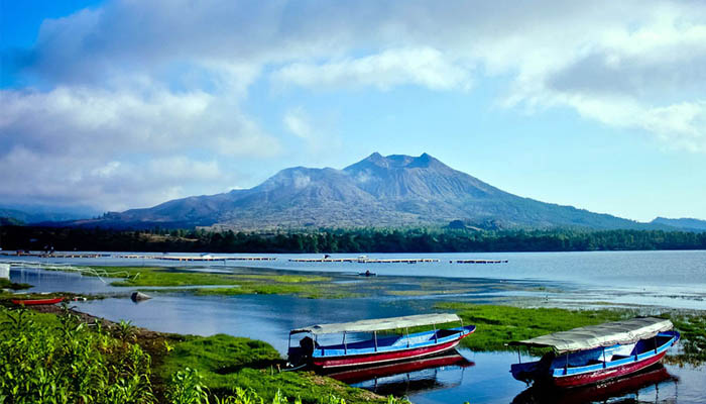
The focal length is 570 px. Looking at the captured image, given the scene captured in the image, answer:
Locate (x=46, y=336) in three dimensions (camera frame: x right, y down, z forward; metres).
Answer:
(-11.29, 4.97, 20.92)

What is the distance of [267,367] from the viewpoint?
28516 mm

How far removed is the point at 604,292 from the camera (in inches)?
2970

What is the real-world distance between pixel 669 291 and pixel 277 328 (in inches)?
2260

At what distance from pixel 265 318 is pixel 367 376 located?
2032 centimetres

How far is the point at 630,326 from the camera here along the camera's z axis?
32.4 meters

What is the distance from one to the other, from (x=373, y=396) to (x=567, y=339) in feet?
34.7

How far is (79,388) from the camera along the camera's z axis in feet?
44.9

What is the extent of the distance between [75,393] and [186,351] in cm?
1851

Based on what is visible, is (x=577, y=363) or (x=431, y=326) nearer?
(x=577, y=363)

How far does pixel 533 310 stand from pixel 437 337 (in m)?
20.5

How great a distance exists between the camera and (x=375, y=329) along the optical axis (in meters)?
32.0

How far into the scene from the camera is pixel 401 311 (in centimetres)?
5331

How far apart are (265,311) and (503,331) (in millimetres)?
22571

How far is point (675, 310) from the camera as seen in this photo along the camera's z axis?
2088 inches

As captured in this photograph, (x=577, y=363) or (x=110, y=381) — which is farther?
(x=577, y=363)

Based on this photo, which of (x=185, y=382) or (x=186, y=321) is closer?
(x=185, y=382)

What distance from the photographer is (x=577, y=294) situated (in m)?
72.7

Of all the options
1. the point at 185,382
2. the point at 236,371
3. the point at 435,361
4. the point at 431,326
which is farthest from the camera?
the point at 431,326

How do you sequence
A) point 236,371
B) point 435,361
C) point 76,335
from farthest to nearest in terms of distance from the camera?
point 435,361 → point 236,371 → point 76,335

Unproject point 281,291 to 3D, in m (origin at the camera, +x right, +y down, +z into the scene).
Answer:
(-9.05, 11.36, 72.19)

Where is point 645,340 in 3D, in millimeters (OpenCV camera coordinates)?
(17371, 8222, 33625)

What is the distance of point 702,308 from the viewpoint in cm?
5534
